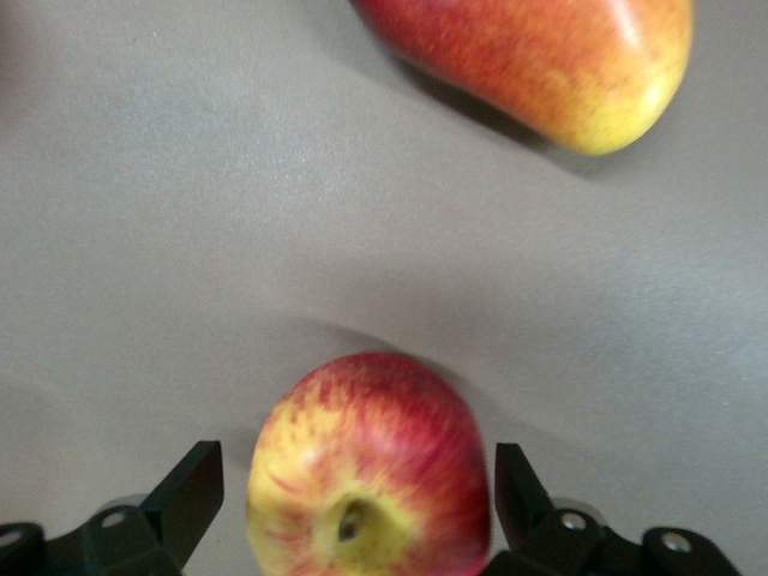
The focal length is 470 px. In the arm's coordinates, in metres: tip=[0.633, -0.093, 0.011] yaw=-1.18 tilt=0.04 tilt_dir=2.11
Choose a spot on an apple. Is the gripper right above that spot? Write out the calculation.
Apple: at (369, 479)
Where the gripper would land: (358, 468)
Offset right in the picture ≈ 0.007 m
Offset up in the picture ≈ 0.021 m, ignoring height (the point only appears below the landing spot because of the viewpoint)
Picture right, in the arm's axes = (cos(yaw), sin(yaw)) = (cos(-1.18), sin(-1.18)) = (0.381, -0.925)
Picture up, in the arm's axes = (-sin(yaw), cos(yaw)) = (0.925, 0.381)
Move = offset right × picture right + offset up × picture up = 0.007 × (0.381, -0.925) + 0.021 × (0.925, 0.381) = (0.022, 0.002) m
Goal = tip + move = (0.633, -0.093) + (0.022, 0.002) = (0.655, -0.091) m
Length of the move = √(0.022² + 0.002²) = 0.022 m
Lined up (within 0.02 m)? 0.022 ≥ 0.02, so no
